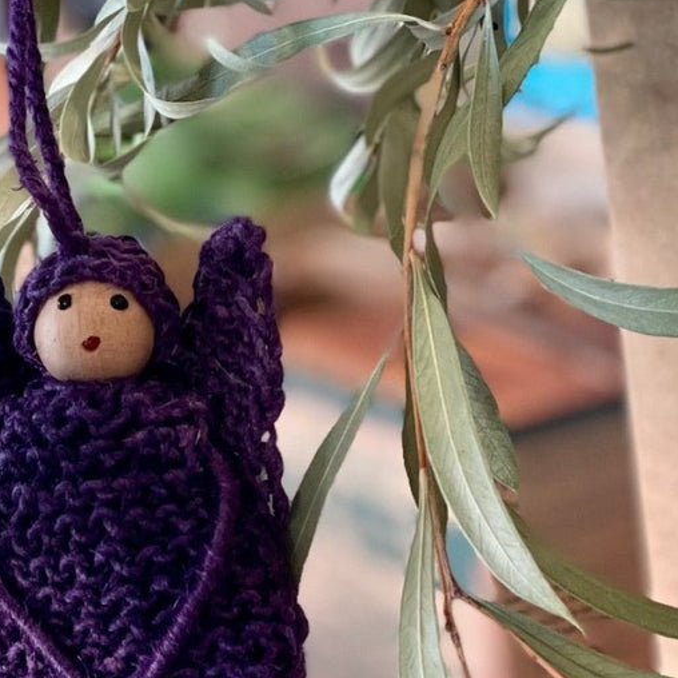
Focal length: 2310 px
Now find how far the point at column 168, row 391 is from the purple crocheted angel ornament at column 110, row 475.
16 mm

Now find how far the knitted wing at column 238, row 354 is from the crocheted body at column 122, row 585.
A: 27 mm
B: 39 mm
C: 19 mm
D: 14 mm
B: 39 mm

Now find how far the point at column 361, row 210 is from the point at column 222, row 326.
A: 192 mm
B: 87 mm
B: 87 mm

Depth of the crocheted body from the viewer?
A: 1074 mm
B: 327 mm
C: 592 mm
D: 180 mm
B: 327 mm

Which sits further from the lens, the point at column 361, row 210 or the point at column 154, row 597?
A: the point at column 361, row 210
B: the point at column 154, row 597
A: the point at column 361, row 210

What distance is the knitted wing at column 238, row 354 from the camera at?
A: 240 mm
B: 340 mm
B: 340 mm

